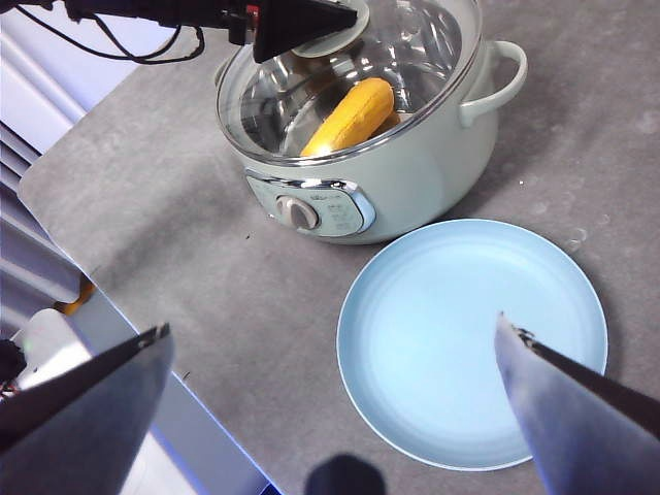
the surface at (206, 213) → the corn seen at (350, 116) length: 22.8 centimeters.
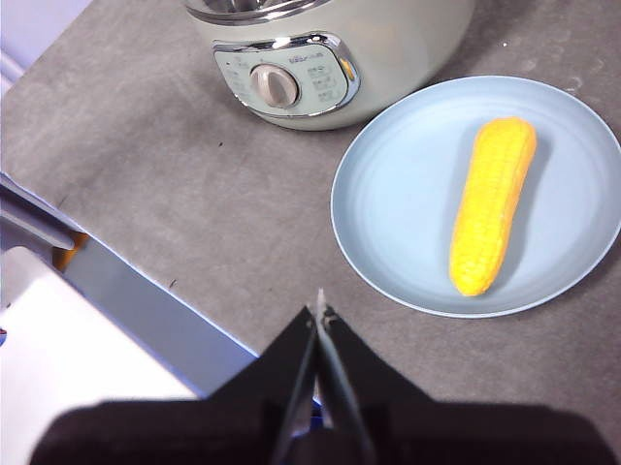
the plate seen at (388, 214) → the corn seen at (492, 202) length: 8.6 centimeters.
